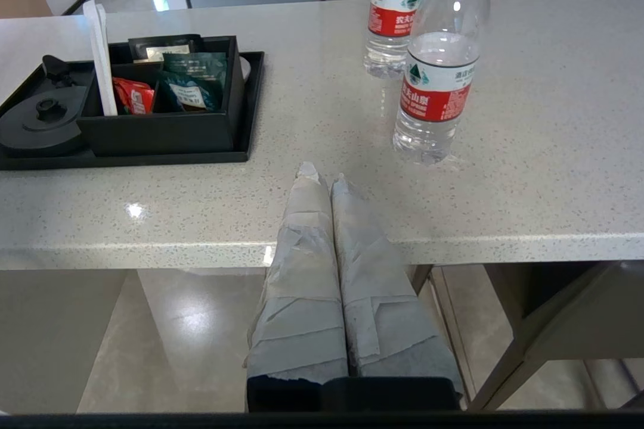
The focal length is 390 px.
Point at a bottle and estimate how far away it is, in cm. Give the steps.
Location: (443, 46)
Opposite edges: (404, 70), (470, 85)
Span in the image = √((470 − 404)² + (85 − 70)²) = 68 px
Physical span ≈ 6.1 cm
Distance from the camera = focal length × physical span / span in the image = 390 × 6.1 / 68 = 35.0 cm
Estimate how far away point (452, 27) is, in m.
0.309
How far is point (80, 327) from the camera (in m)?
1.175
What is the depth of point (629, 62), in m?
0.513
